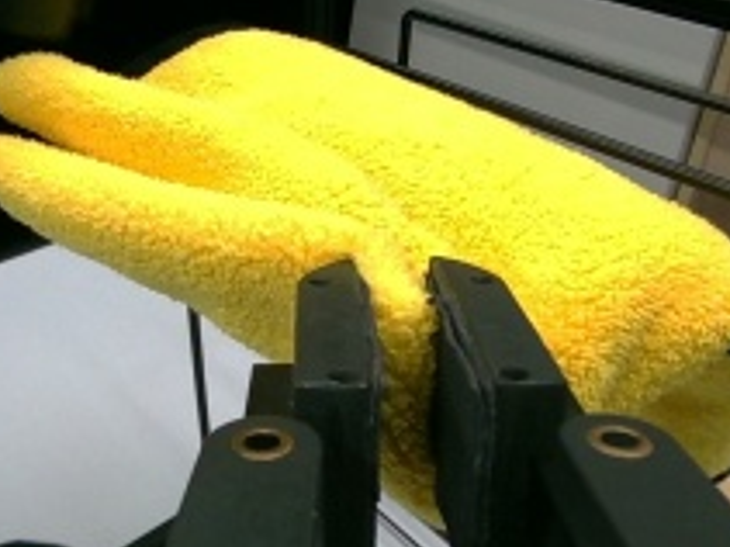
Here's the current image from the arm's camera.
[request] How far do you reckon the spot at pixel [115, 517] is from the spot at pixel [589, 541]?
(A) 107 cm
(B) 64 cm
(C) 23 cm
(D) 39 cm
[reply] (D) 39 cm
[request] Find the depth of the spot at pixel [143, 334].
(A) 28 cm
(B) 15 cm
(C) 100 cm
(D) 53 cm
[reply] (D) 53 cm
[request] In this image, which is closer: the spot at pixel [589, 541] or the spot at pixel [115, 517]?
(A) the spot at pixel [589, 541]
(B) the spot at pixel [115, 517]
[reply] (A) the spot at pixel [589, 541]
